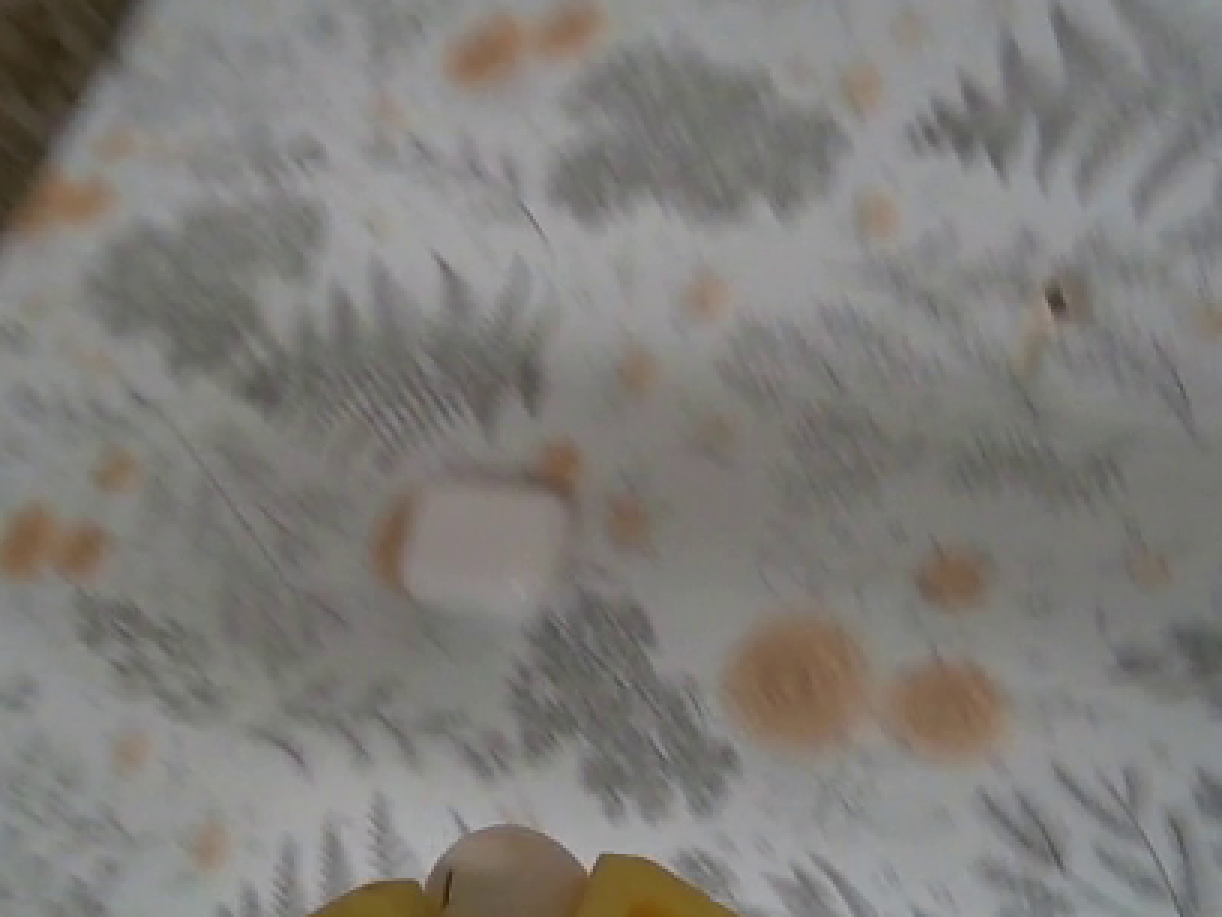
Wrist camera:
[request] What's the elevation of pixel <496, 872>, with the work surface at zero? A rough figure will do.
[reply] 25 cm
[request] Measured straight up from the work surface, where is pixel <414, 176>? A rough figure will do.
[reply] 0 cm
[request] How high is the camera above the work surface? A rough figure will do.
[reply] 33 cm
